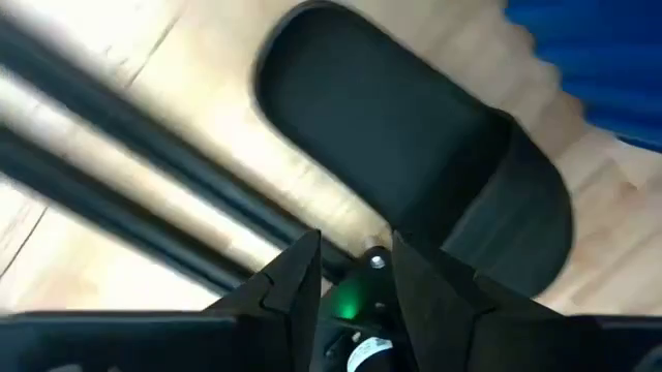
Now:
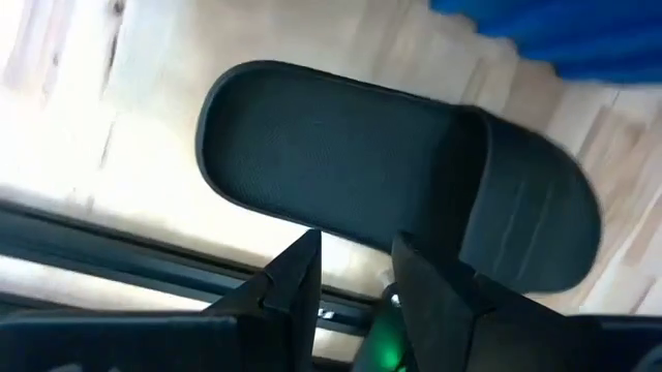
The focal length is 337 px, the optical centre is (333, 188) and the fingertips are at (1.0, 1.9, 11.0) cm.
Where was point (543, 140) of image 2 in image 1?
[552, 166]
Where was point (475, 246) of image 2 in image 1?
[460, 242]
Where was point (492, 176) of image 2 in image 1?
[499, 183]
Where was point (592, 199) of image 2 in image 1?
[571, 232]
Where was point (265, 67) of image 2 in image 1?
[341, 10]
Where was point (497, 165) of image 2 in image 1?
[506, 174]
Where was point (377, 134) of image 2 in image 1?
[415, 108]
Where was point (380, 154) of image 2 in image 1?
[410, 127]
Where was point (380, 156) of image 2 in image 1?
[410, 129]
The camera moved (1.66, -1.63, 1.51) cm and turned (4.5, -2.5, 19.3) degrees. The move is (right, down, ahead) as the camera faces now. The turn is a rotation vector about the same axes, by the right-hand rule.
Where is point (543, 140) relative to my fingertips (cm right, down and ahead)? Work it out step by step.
Same point in image 1: (552, 166)
Lens distortion: small
Corrected for the turn = (552, 166) rotated by (-4.5, 2.5, -19.3) degrees = (555, 117)
Disparity in y = 117 - 140 = -23 px
Pixels from centre = 117 - 188 = -71 px
Depth = (focal length * move down - pixels from centre * move ahead) / disparity = (337 * (-1.63) - (-71) * 1.51) / (-23) = (-549.31 - (-107.21)) / (-23) = -442.1 / (-23) = 19.2 cm
Right of the camera ≈ 12.2 cm
Down from the camera ≈ -2.8 cm
From the fingertips = (right, down, depth) - fingertips = (12.2, -2.8, 19.2) - (1.0, 1.9, 11.0) = (11.2, -4.7, 8.2) cm
Would the fingertips close on that exact spot? no
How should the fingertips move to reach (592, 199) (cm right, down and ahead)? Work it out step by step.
Same point in image 1: (571, 232)
Lens distortion: small, but there's too little parallax to triangulate reliably
Depth by eye ≈ 20.3 cm
Right of the camera ≈ 15.9 cm
Down from the camera ≈ 0.7 cm
From the fingertips = (right, down, depth) - fingertips = (15.9, 0.7, 20.3) - (1.0, 1.9, 11.0) = (14.9, -1.2, 9.3) cm
Would the fingertips close on that exact spot? no
